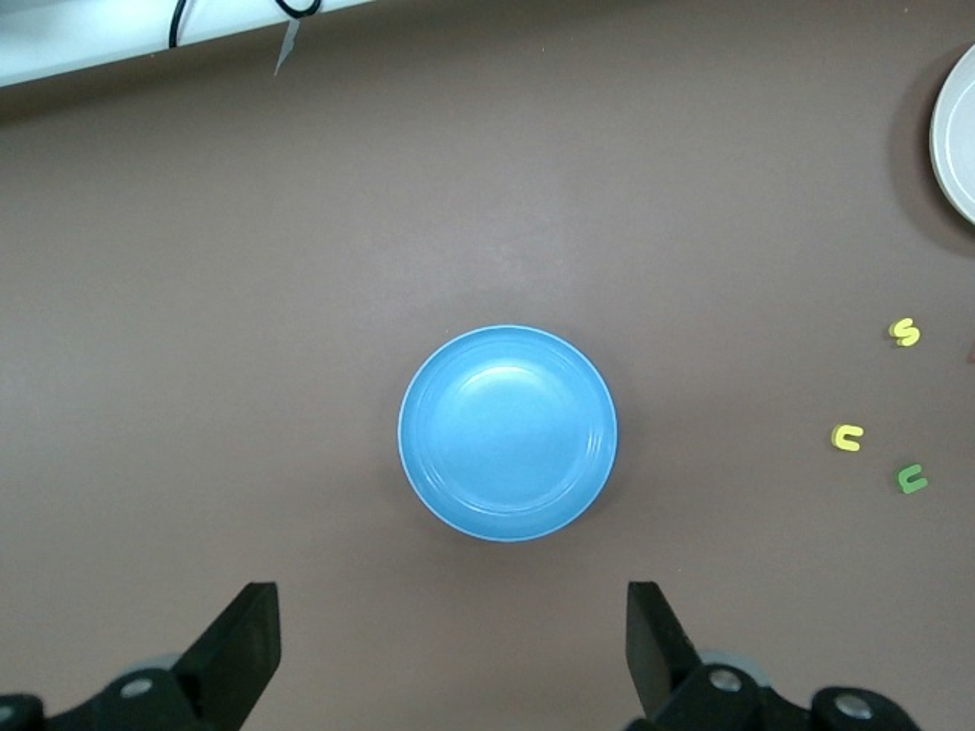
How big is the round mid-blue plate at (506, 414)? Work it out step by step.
Physical size ≈ 19.6 cm
Edges: (399, 433), (616, 433)
Apparent size = 616 - 399 = 217 px
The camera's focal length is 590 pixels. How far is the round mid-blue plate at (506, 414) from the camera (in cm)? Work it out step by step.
Depth = focal length * physical size / apparent size = 590 * 19.6 / 217 = 53.3 cm
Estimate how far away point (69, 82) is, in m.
0.549
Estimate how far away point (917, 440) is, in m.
0.551
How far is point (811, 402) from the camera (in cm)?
55.0
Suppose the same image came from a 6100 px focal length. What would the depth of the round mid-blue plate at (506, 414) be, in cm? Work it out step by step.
Depth = focal length * physical size / apparent size = 6100 * 19.6 / 217 = 551.0 cm
